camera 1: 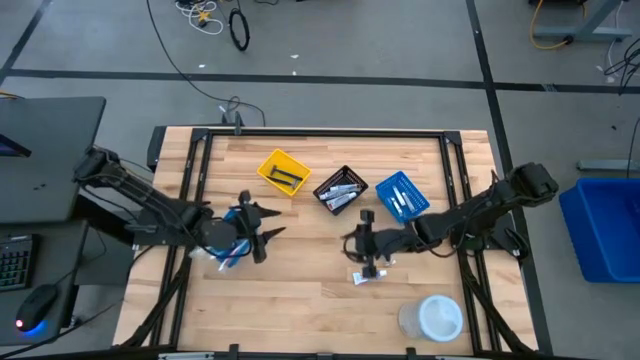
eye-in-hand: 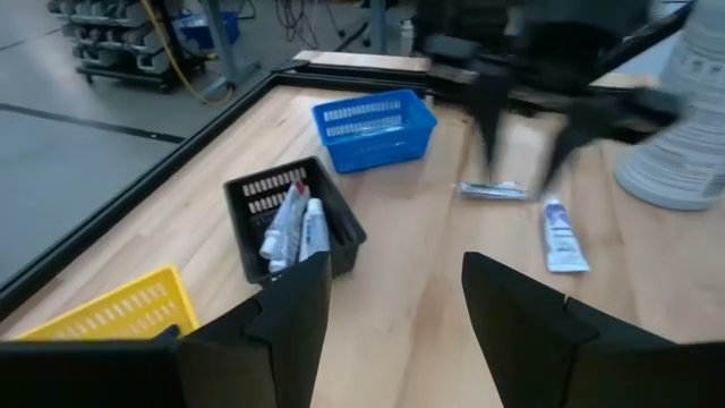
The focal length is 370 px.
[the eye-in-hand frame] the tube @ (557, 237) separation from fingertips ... 12.8 inches
